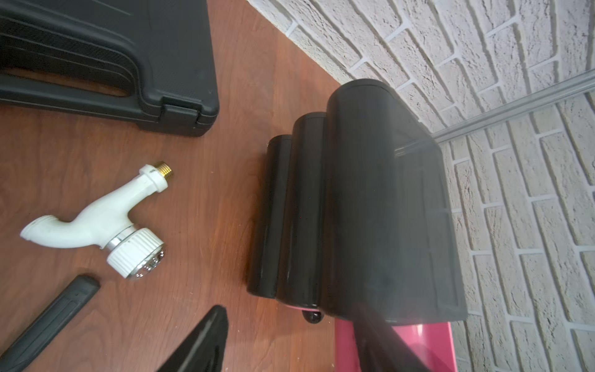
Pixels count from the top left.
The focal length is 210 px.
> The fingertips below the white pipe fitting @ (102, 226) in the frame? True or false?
true
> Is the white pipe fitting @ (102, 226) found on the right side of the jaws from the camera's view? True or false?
false
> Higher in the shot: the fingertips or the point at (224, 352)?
the fingertips
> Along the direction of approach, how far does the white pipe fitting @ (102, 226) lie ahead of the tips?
7.8 cm
